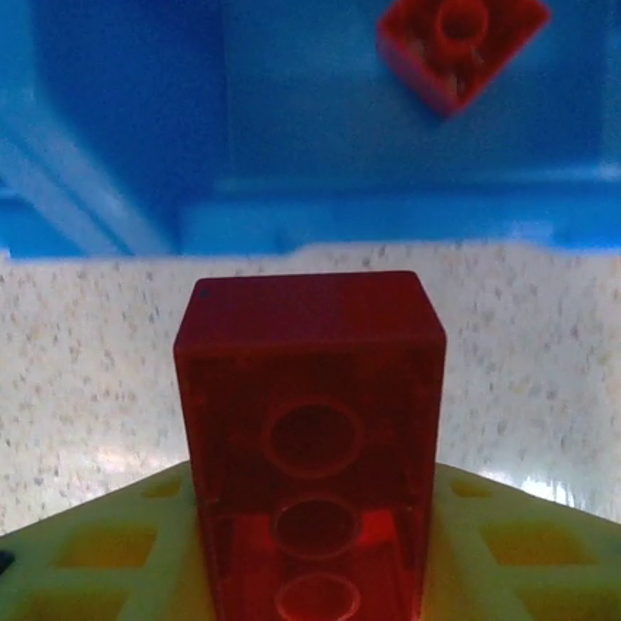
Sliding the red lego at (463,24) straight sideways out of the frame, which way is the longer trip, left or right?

left

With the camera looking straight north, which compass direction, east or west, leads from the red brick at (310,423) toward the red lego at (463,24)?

east

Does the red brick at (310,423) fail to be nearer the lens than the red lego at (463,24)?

no

